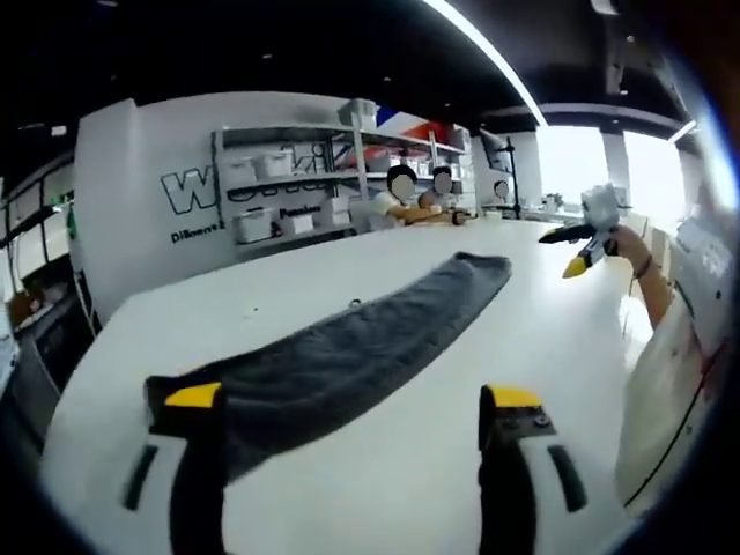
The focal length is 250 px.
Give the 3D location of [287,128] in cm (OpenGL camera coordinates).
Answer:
(-77.3, 152.4, -208.1)

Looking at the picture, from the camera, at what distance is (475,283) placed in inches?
17.80

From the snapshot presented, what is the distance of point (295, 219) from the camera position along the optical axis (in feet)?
7.68

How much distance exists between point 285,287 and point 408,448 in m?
0.51

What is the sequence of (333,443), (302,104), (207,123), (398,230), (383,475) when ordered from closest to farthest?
(383,475)
(333,443)
(398,230)
(207,123)
(302,104)

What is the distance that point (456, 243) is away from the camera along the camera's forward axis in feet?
2.98

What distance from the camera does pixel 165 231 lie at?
175.2 cm

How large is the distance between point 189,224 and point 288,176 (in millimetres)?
1105

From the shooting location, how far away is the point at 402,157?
3.22 metres

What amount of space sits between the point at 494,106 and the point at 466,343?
516.4cm

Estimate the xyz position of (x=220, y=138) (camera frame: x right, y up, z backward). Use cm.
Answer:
(-142.0, 138.9, -183.0)

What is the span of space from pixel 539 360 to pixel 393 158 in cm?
344.6

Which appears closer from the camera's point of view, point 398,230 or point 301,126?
point 398,230

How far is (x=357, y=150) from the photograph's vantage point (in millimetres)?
2511

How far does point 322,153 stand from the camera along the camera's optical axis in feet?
9.25

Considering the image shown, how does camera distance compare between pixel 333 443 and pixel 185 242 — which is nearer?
pixel 333 443

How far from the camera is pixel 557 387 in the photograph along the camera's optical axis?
175 mm
